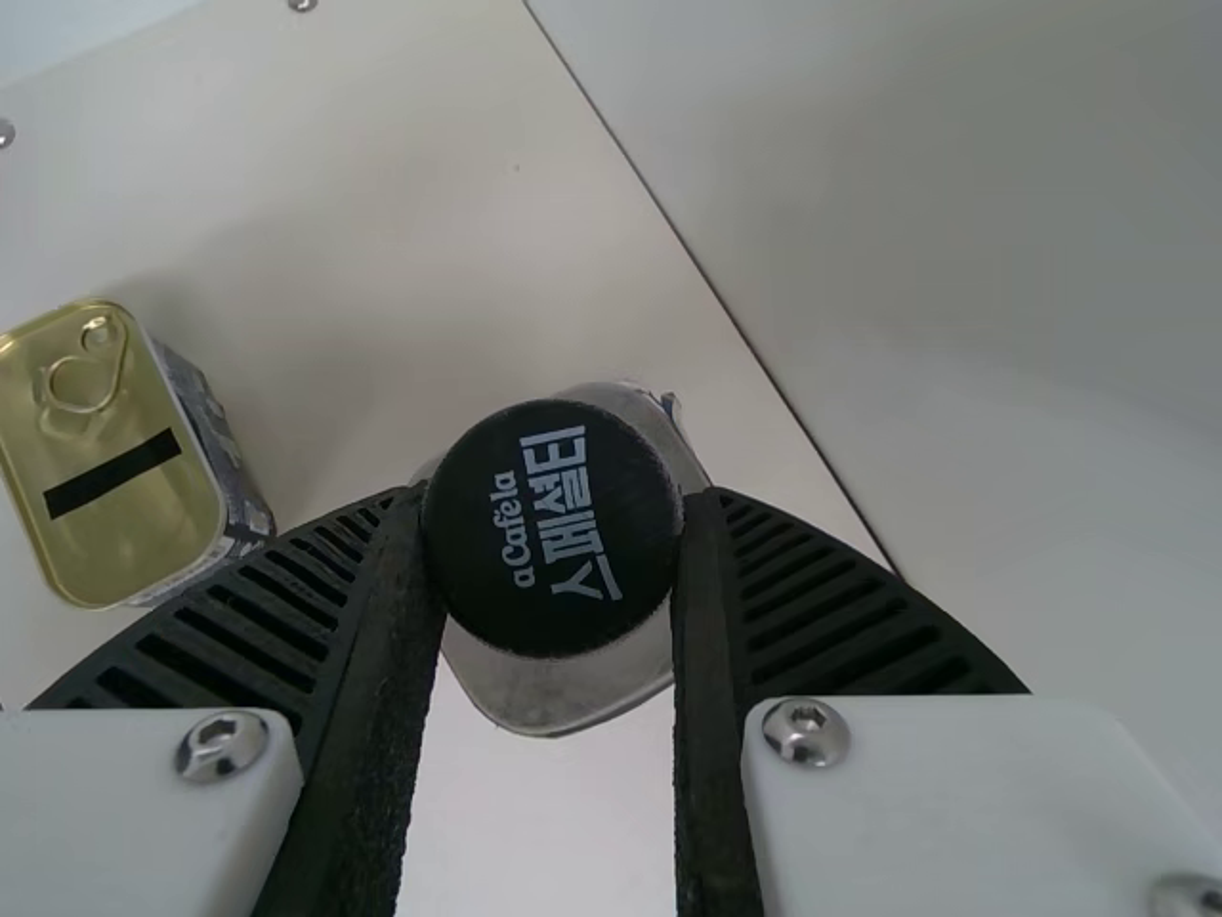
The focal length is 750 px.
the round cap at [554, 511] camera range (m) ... 0.106
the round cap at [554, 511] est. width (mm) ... 36
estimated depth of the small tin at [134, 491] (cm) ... 22.9
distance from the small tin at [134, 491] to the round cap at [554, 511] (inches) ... 7.3
